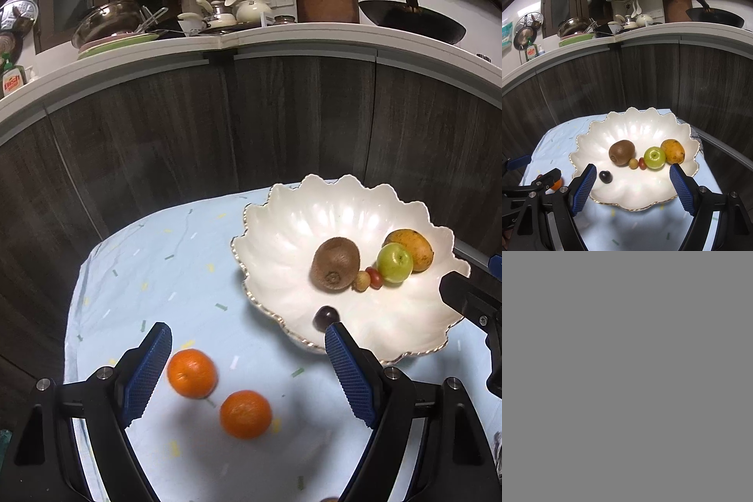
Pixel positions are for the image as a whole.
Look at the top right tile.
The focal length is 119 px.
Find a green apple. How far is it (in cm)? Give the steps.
Location: (654, 157)
Edges: (652, 146), (657, 169)
Apparent size = √((657 − 652)² + (169 − 146)²) = 24 px
True size ≈ 5.0 cm
Distance = focal length × true size ÷ apparent size = 119 × 5.0 ÷ 24 = 24.8 cm
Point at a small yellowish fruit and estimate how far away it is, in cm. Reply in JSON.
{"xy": [633, 163], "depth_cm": 25.9}
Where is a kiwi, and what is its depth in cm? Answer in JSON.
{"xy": [622, 152], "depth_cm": 25.4}
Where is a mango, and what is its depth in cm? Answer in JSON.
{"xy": [673, 151], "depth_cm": 24.4}
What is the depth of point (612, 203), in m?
0.162
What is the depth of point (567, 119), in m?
0.566
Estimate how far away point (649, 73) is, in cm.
48.1
